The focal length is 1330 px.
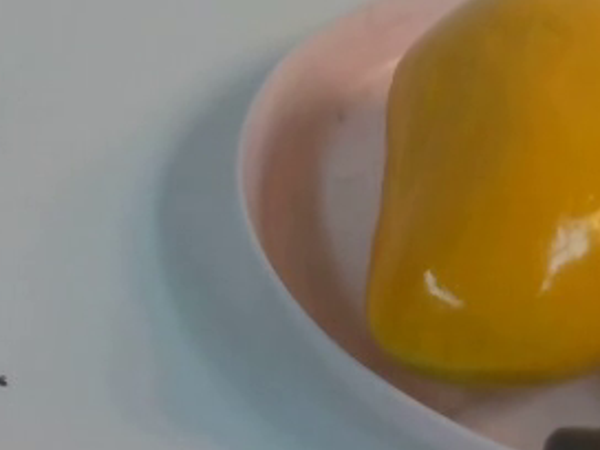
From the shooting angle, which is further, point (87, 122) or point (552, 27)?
point (87, 122)

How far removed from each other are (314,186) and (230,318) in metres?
0.048

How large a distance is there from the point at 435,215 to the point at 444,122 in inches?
0.99

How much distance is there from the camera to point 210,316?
0.298 m

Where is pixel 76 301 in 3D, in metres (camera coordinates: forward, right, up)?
(0.298, -0.050, -0.017)

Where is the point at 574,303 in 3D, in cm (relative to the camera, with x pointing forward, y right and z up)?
(24.9, 4.9, -1.4)

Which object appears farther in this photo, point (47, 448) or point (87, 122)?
point (87, 122)

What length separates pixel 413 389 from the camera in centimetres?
28.1

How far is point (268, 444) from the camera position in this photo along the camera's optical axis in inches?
10.69

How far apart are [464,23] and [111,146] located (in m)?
0.097

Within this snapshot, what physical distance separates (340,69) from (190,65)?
0.142ft

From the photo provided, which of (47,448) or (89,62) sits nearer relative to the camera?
(47,448)

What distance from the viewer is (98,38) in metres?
0.376

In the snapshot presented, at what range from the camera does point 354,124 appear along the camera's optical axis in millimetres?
350

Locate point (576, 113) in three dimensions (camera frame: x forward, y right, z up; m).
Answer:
(0.265, 0.052, 0.021)

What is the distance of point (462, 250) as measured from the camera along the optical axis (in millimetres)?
251

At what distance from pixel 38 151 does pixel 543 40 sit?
13.0cm

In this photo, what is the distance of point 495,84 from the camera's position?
27.3 centimetres

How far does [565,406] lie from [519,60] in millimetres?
71

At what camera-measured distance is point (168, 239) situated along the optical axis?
0.315 metres

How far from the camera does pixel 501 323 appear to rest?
248 millimetres
